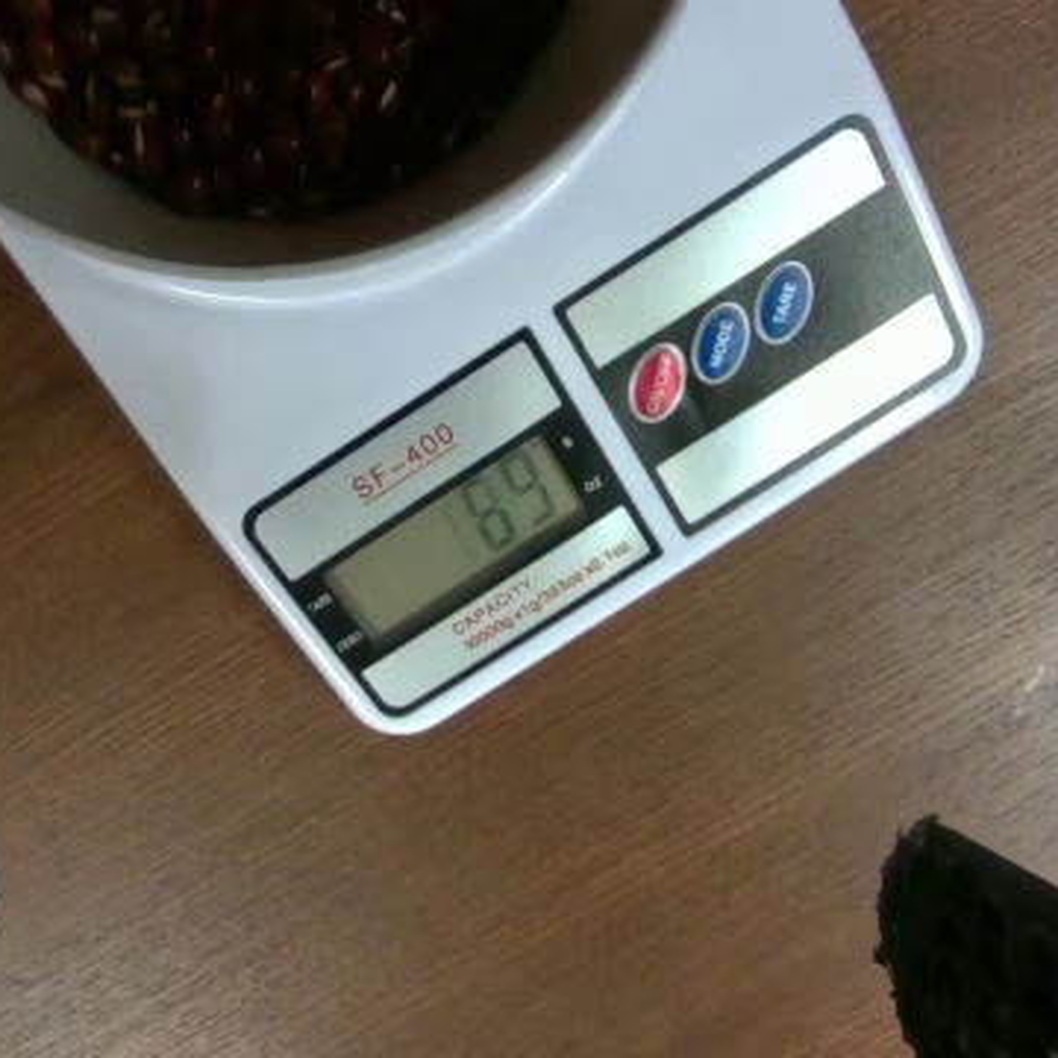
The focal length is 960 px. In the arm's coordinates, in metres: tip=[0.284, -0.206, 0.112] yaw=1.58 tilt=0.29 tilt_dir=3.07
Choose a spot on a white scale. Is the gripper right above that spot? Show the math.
White scale: pixel (483, 412)
Spot straight below the gripper: (439, 608)
Error right in the picture ~ 0.008 m
Error up in the picture ~ 0.041 m
Picture right, in the arm's axes = (cos(yaw), sin(yaw)) = (cos(1.58), sin(1.58)) = (-0.009, 1.000)
Picture up, in the arm's axes = (-sin(yaw), cos(yaw)) = (-1.000, -0.009)
Move = error right * picture right + error up * picture up = 0.008 * (-0.009, 1.000) + 0.041 * (-1.000, -0.009) = (-0.041, 0.008) m
Goal = tip + move = (0.284, -0.206) + (-0.041, 0.008) = (0.243, -0.198) m
Length of the move = sqrt((-0.041)**2 + 0.008**2) = 0.042 m
Lined up (within 0.02 m)? 0.042 >= 0.02, so no
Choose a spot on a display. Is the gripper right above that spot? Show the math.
Display: pixel (506, 509)
Spot straight below the gripper: (439, 608)
Error right in the picture ~ 0.014 m
Error up in the picture ~ 0.021 m
Picture right, in the arm's axes = (cos(yaw), sin(yaw)) = (cos(1.58), sin(1.58)) = (-0.009, 1.000)
Picture up, in the arm's axes = (-sin(yaw), cos(yaw)) = (-1.000, -0.009)
Move = error right * picture right + error up * picture up = 0.014 * (-0.009, 1.000) + 0.021 * (-1.000, -0.009) = (-0.021, 0.014) m
Goal = tip + move = (0.284, -0.206) + (-0.021, 0.014) = (0.263, -0.192) m
Length of the move = sqrt((-0.021)**2 + 0.014**2) = 0.025 m
Lined up (within 0.02 m)? 0.025 >= 0.02, so no
